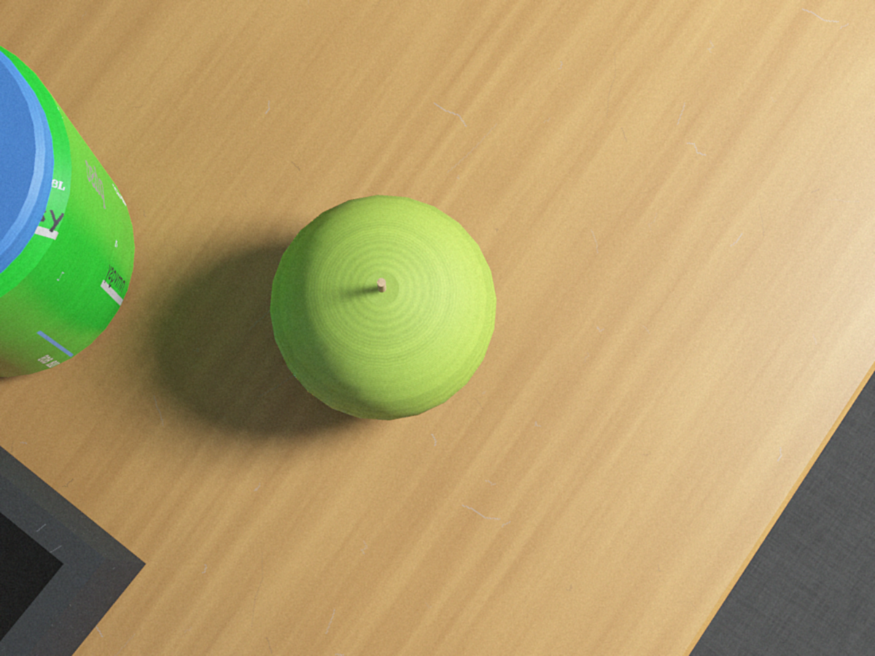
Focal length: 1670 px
<question>Ranking the surface at <36, 179> and the surface at <43, 570> by distance from the camera, which comes out farther?</question>
<answer>surface at <43, 570></answer>
<question>Ranking the surface at <368, 544> and the surface at <82, 575> by distance from the camera, which comes out farther?</question>
<answer>surface at <368, 544></answer>
<question>Ranking the surface at <9, 316> and the surface at <224, 71> by distance from the camera, which comes out farther?</question>
<answer>surface at <224, 71></answer>
<question>Can you estimate how far the surface at <224, 71> is from the surface at <78, 614>? Give it in mm.</question>
<answer>194</answer>
